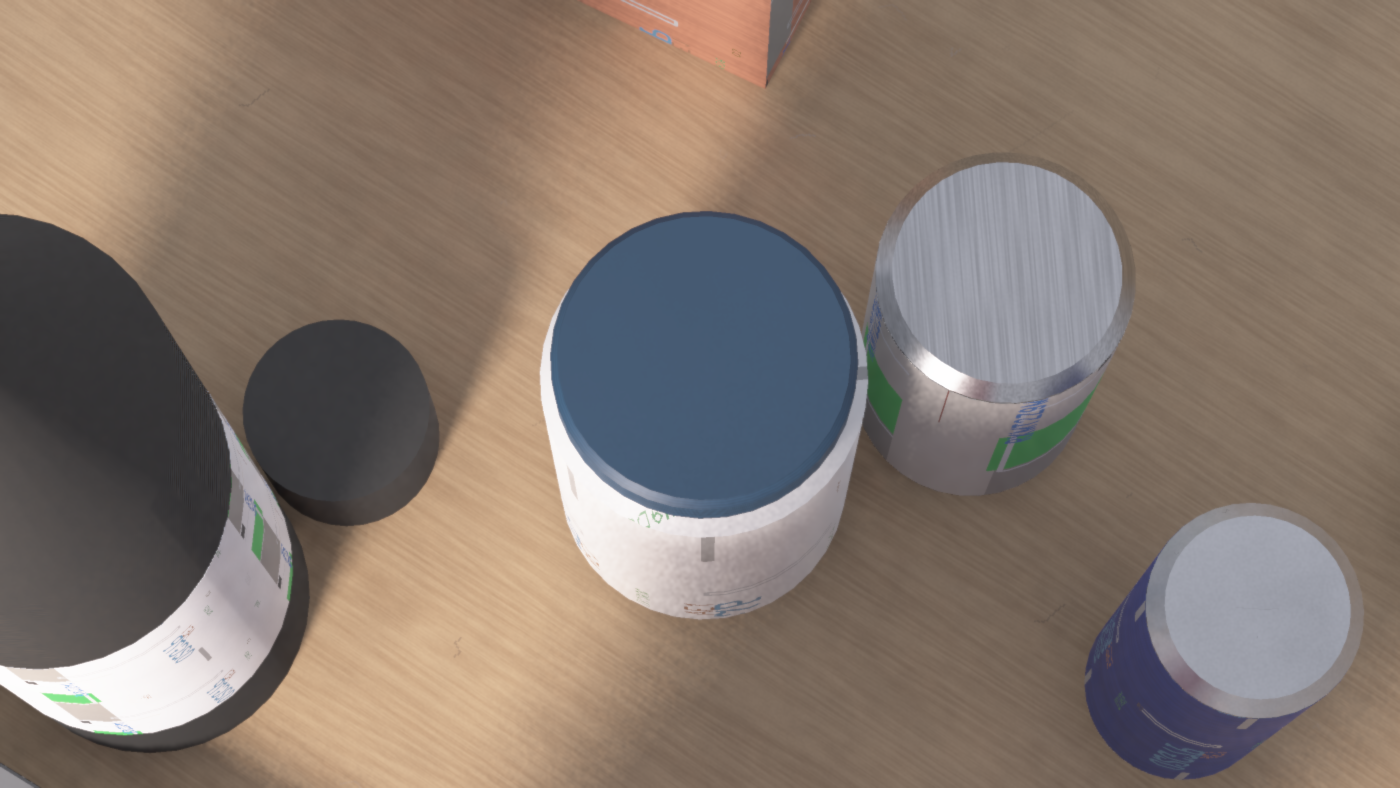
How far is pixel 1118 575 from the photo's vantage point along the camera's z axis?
0.90 metres

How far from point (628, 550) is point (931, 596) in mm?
118

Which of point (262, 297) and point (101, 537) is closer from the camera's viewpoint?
point (101, 537)

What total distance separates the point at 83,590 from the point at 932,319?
23.2cm

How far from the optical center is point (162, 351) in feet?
2.21

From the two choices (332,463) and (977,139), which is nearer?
(332,463)

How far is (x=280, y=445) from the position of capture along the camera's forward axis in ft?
2.87

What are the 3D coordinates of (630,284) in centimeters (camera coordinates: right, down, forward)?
(-1.7, -2.7, 77.1)

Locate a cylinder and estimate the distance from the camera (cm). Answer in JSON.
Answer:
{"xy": [341, 422], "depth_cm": 87.7}

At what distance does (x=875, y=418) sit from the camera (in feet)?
2.89

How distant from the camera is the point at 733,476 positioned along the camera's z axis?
2.493ft

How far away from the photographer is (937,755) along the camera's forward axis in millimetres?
890

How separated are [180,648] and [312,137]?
212 mm

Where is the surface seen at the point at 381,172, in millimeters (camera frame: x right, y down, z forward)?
(-94, -65, 931)

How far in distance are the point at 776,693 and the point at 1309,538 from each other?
18.5 centimetres

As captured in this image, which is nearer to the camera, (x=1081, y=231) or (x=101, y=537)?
(x=101, y=537)

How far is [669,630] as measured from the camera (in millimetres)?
899

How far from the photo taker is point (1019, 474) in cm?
88.6
